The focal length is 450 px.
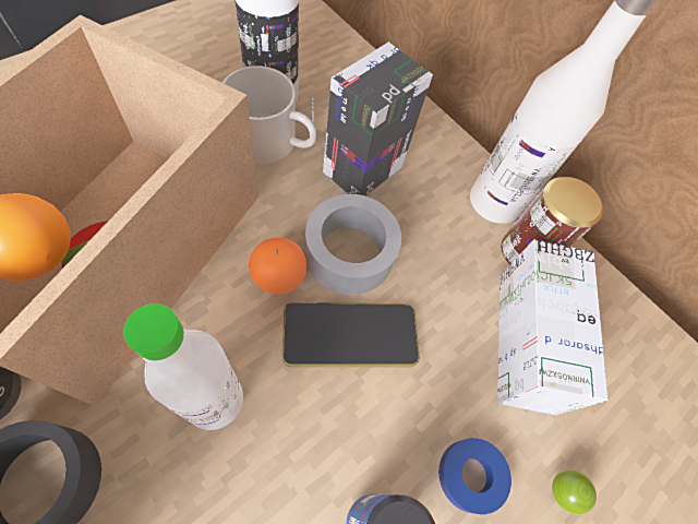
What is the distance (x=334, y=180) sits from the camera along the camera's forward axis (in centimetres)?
60.6

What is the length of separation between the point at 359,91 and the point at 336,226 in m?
0.17

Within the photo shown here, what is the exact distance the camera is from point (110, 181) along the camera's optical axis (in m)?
0.57

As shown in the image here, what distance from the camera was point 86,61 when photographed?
477 mm

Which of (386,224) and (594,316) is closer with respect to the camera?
(594,316)

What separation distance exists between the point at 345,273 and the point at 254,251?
4.04 inches

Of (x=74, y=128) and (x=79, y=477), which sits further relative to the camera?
(x=74, y=128)

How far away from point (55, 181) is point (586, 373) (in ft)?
1.97

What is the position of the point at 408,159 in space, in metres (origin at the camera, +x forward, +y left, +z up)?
(0.641, -0.085, 0.146)

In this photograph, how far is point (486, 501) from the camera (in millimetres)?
433

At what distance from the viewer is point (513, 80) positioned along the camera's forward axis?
65.4cm

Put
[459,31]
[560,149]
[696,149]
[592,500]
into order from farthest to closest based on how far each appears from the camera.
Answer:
[459,31] > [696,149] > [560,149] > [592,500]

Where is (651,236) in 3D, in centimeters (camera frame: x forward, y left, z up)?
(61.3, -41.4, 3.5)

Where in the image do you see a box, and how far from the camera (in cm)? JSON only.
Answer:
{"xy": [373, 118], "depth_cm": 46.5}

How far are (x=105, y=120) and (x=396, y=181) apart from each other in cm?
37.2

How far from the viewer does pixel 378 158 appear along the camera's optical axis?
54.5 cm

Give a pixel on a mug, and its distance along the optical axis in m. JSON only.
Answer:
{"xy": [267, 102], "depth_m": 0.626}

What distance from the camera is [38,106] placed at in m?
0.45

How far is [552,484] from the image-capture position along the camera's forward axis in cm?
45.2
